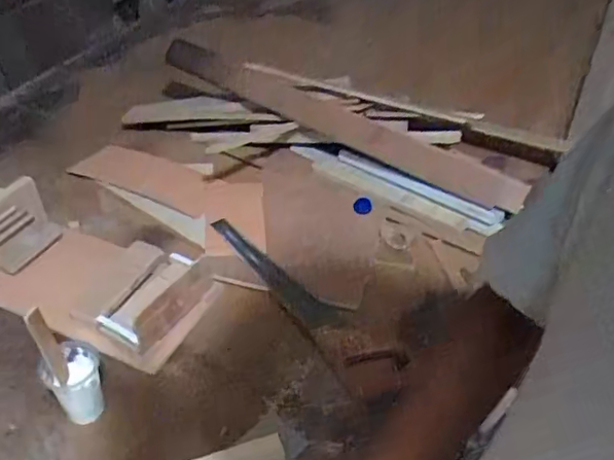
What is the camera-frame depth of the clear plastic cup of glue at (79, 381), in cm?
72.1
